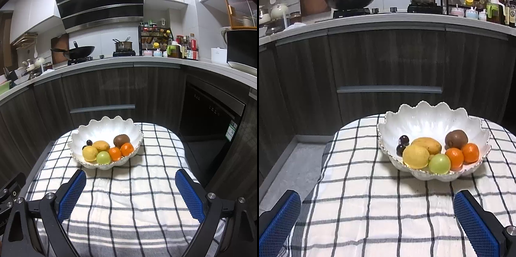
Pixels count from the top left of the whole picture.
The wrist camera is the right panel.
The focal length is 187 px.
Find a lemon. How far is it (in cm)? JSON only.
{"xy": [416, 156], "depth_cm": 39.2}
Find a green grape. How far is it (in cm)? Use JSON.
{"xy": [439, 163], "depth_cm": 37.8}
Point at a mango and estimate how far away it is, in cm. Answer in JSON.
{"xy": [426, 145], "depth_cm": 43.5}
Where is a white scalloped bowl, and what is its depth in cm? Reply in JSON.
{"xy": [428, 120], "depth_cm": 54.4}
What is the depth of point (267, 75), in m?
0.906
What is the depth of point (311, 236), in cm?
30.0
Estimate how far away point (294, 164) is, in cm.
116.1
